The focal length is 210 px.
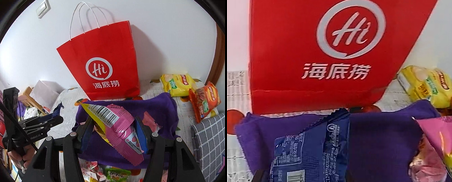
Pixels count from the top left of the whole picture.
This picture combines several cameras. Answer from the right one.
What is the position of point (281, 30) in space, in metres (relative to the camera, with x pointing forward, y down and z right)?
(0.209, -0.066, -0.059)

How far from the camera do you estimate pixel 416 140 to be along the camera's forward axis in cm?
35.4

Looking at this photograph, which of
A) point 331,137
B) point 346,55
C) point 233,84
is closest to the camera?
point 331,137

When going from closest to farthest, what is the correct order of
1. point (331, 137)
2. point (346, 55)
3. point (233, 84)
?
point (331, 137) < point (346, 55) < point (233, 84)

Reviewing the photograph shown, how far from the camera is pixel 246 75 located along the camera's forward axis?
35.2cm

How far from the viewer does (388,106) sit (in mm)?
408

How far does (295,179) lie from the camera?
99mm

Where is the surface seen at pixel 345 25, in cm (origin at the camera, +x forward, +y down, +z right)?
(22.8, -7.5, 0.9)

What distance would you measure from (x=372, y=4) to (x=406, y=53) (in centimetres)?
11.3

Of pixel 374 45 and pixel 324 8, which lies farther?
pixel 374 45

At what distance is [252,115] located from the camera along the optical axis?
11.04 inches

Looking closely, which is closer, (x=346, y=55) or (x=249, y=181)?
(x=249, y=181)

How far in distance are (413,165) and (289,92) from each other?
0.211 meters

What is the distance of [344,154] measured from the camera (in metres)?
0.106

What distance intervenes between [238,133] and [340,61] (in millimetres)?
157

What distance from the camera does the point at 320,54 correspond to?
24.9 cm

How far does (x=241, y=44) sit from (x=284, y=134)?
180 mm

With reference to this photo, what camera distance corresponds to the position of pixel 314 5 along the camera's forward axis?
0.198 metres

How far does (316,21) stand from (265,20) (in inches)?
2.08

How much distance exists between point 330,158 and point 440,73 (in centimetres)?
46.2

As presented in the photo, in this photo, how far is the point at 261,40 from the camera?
21.1cm

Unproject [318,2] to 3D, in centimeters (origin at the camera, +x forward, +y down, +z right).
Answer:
(19.7, -9.1, -1.8)

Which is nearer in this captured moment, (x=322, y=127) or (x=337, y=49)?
(x=322, y=127)
